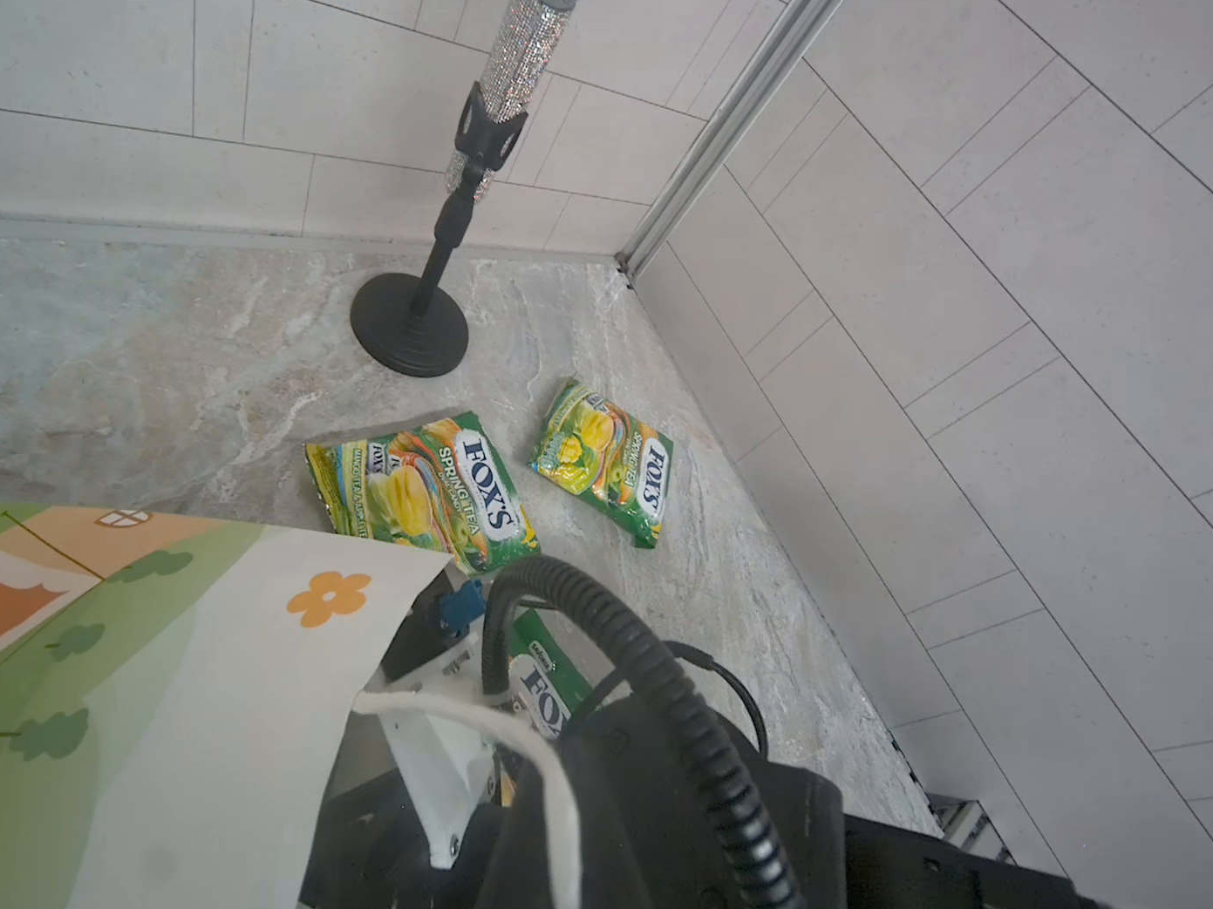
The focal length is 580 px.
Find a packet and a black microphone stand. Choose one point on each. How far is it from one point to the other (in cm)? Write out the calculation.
Packet: pixel (416, 487), depth ≈ 44.8 cm
Black microphone stand: pixel (404, 316), depth ≈ 55.2 cm
Offset in the image plane ≈ 14.5 cm
Depth offset = 55.2 - 44.8 = 10.4 cm
Distance = √(offset in the image plane² + depth offset²) = √(14.5² + 10.4²) = 17.8 cm
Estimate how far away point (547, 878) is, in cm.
6.5
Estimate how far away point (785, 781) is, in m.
0.147
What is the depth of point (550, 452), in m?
0.551
